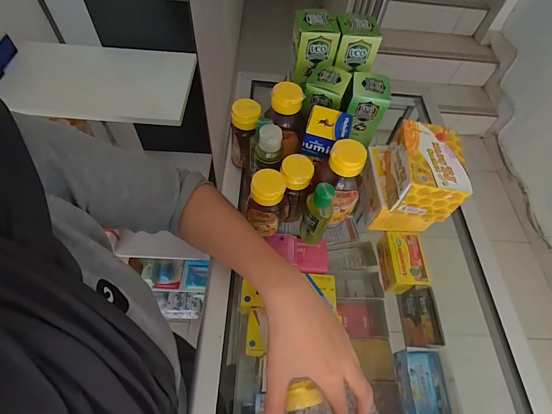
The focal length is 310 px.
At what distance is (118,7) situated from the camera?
0.494 meters

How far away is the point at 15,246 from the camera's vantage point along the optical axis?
0.190 meters

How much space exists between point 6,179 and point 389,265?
1.883ft

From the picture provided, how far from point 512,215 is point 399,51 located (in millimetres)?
1105

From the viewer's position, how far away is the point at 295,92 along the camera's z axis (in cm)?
39.4

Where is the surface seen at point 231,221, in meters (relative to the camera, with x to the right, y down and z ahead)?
(-0.052, 0.017, 0.367)

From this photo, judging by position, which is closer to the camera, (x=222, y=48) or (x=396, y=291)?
(x=396, y=291)

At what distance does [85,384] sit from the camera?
0.701ft

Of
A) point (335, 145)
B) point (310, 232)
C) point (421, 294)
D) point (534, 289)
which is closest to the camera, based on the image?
point (335, 145)

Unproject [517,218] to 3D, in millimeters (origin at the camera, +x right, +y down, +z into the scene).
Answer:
(1270, 63, 1655)

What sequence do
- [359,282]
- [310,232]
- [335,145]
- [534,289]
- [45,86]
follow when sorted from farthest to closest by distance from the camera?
[534,289]
[359,282]
[45,86]
[310,232]
[335,145]

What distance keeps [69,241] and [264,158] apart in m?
0.221

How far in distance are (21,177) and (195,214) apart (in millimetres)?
186

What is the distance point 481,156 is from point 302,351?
2099 millimetres

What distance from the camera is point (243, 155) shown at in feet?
1.535

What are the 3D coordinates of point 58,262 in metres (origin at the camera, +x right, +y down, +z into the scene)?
(-0.148, 0.037, 0.213)

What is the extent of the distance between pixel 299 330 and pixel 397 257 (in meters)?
0.381

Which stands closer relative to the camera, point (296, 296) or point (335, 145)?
point (296, 296)

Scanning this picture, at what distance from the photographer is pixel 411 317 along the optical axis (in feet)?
1.873

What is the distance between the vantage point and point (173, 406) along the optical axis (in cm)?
28.8

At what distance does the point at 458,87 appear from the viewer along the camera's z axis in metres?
1.998

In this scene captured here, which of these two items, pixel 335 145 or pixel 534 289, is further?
pixel 534 289

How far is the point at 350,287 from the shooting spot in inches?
32.92
